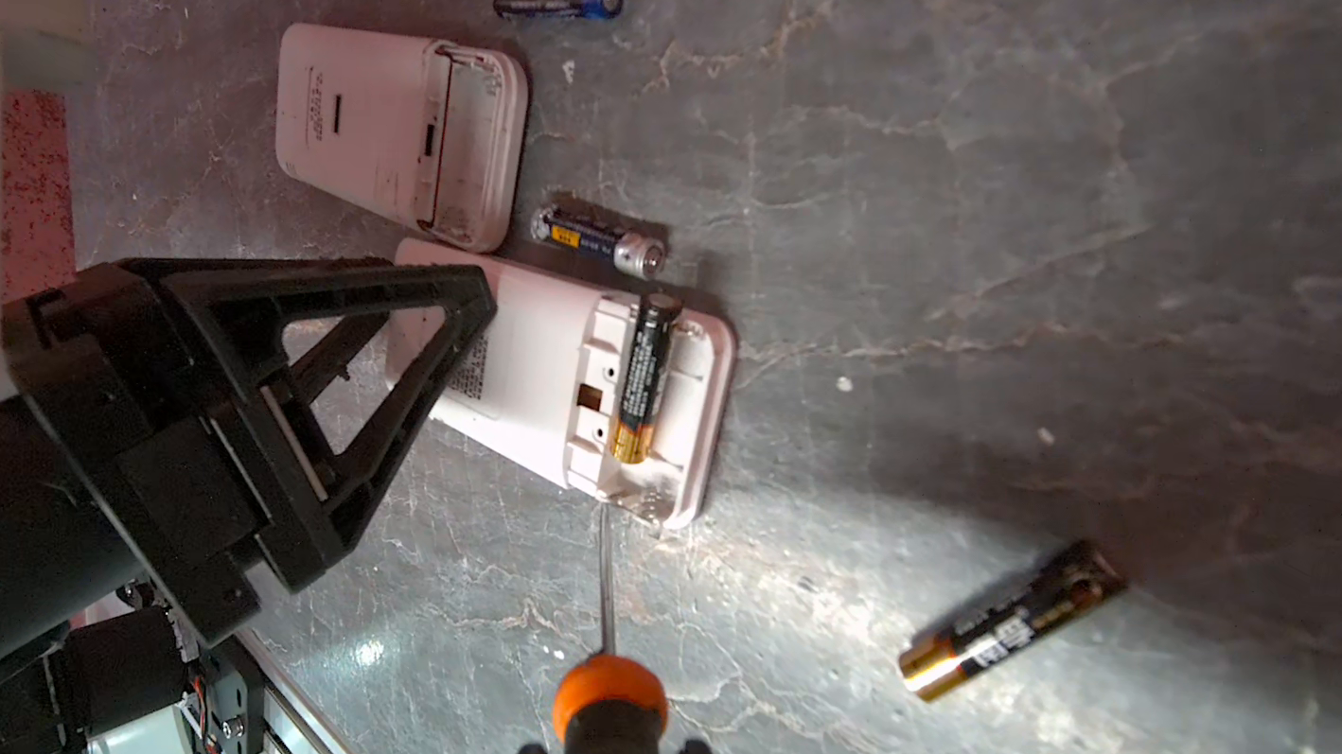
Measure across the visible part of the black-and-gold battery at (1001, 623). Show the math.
True span ≈ 4.3 cm
Endpoints: (905, 681), (1108, 561)
Span in the image = √((1108 - 905)² + (681 - 561)²) = 236 px
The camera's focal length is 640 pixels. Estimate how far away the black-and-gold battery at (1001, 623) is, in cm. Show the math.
Depth = focal length × true span / span in the image = 640 × 4.3 / 236 = 11.7 cm
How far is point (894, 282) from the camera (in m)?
0.133
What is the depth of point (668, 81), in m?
0.161
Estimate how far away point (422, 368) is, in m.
0.174
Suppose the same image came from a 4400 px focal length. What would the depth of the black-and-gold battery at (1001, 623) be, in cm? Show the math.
Depth = focal length × true span / span in the image = 4400 × 4.3 / 236 = 80.2 cm
